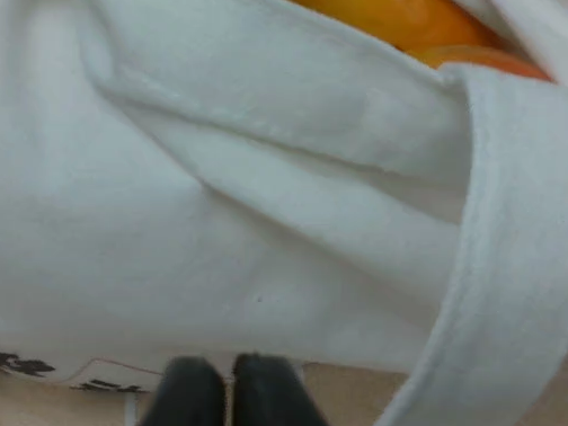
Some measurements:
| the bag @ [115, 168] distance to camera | 9.0 inches |
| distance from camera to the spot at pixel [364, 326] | 10.5 inches |
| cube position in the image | cube not visible |
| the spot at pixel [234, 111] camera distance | 8.5 inches |
